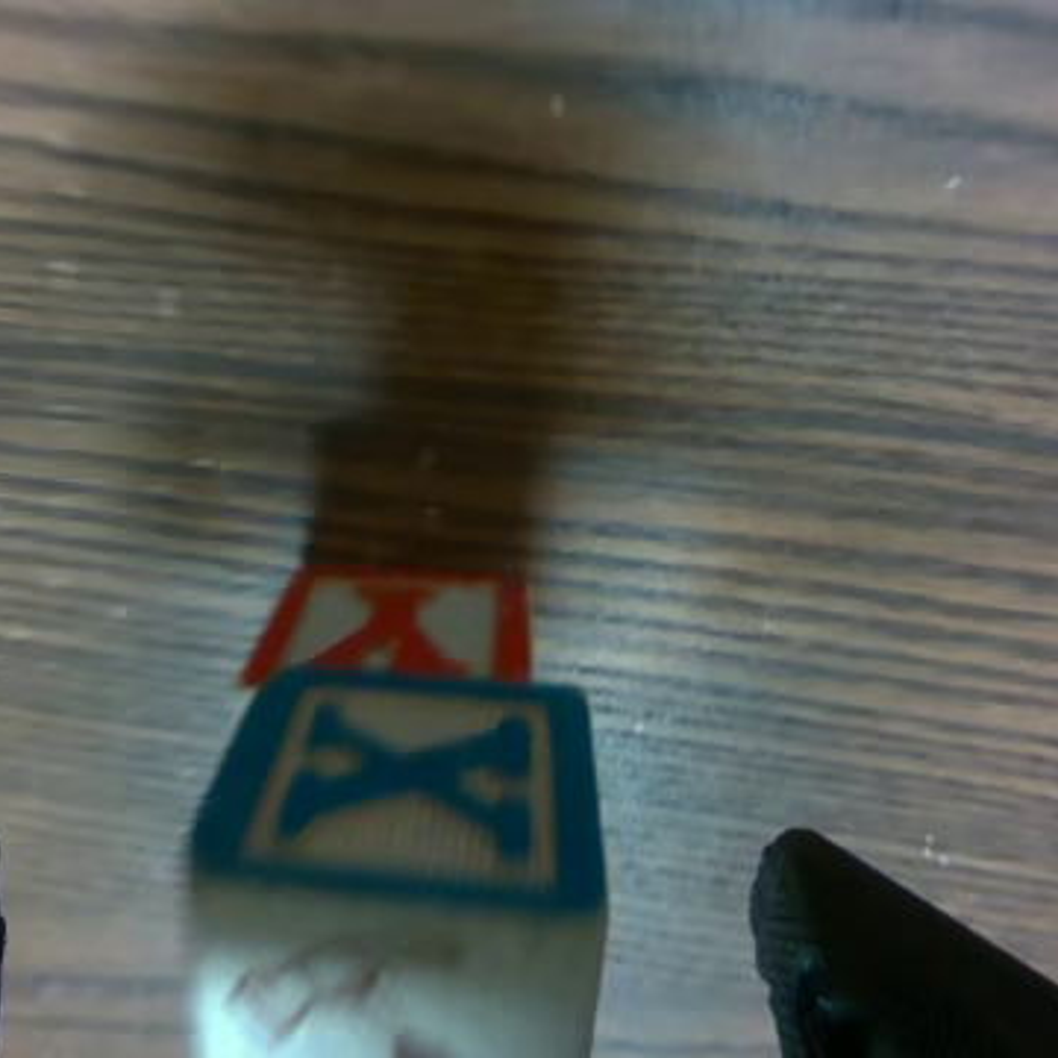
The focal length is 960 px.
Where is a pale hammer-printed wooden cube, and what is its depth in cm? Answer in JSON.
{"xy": [398, 847], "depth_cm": 7.0}
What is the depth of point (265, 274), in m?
0.110
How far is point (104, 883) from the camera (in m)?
0.149
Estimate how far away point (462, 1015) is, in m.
0.068
